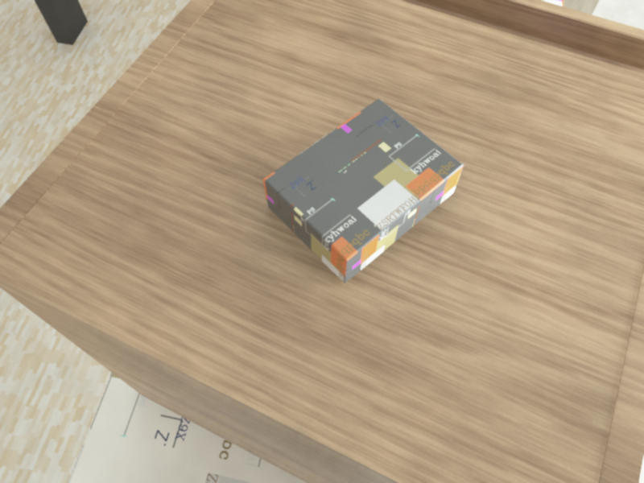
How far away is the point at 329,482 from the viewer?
42.0cm

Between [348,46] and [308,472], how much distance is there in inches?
13.18

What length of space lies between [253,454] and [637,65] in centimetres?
51.9

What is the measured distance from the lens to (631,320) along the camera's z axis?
0.938 ft

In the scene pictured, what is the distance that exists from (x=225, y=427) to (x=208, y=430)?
151mm

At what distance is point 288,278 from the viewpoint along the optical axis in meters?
0.298

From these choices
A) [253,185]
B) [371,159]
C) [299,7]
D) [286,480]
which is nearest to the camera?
[371,159]

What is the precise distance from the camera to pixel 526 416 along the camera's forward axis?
0.859 ft

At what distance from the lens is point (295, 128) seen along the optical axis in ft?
1.150

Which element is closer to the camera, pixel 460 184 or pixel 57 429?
pixel 460 184

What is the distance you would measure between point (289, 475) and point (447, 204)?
1.230ft

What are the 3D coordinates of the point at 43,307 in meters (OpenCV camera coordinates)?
(-0.168, 0.040, 0.318)

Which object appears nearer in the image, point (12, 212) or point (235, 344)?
point (235, 344)

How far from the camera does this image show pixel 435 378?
0.271m

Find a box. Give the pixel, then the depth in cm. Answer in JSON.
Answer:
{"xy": [361, 187], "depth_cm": 29.2}

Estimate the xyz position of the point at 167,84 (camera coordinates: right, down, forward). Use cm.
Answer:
(-10.8, -11.0, 36.9)

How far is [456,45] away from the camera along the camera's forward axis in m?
0.389

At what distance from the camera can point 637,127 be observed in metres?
0.351
